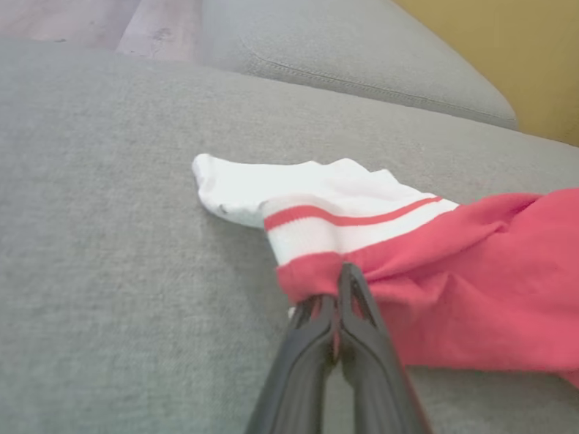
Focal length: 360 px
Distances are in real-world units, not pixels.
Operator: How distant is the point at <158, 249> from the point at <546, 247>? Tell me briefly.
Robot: roughly 16.4 cm
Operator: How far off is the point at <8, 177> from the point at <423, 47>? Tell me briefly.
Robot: Straight line: 70.0 cm.
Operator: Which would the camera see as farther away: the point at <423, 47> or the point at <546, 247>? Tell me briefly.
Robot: Probably the point at <423, 47>.
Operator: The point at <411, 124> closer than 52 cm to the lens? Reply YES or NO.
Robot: YES
